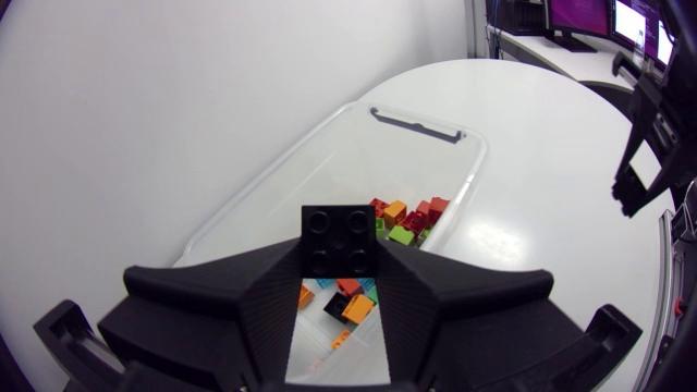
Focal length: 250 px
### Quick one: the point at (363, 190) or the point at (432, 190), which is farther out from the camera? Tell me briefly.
The farther one is the point at (363, 190).

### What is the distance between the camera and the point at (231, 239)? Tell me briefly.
Looks like 23.9 centimeters.

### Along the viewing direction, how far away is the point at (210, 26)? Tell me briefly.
34.3 centimeters or so.

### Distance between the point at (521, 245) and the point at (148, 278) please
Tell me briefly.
Somewhere around 40.2 centimeters.

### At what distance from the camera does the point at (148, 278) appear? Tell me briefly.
Around 3.7 centimeters.

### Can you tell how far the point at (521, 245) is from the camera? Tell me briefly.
Depth: 28.1 centimeters.

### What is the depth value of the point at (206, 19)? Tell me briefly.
33.0 centimeters from the camera.

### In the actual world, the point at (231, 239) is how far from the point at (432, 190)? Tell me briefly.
About 25.4 centimeters, straight-line.

